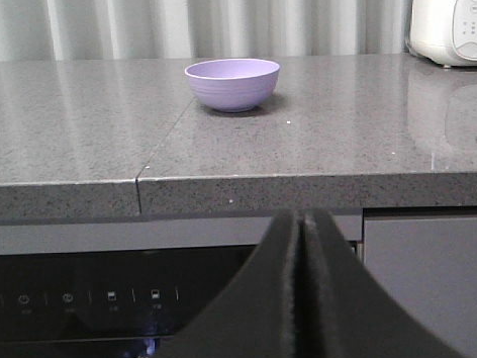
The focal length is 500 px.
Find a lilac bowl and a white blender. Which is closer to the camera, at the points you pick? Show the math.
Lilac bowl: pixel (227, 85), depth: about 66.1 cm
White blender: pixel (472, 14), depth: about 88.7 cm
Comparison: 66.1 < 88.7
Answer: lilac bowl
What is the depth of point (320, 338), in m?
0.075
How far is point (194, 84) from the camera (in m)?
0.685
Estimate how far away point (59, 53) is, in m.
1.115
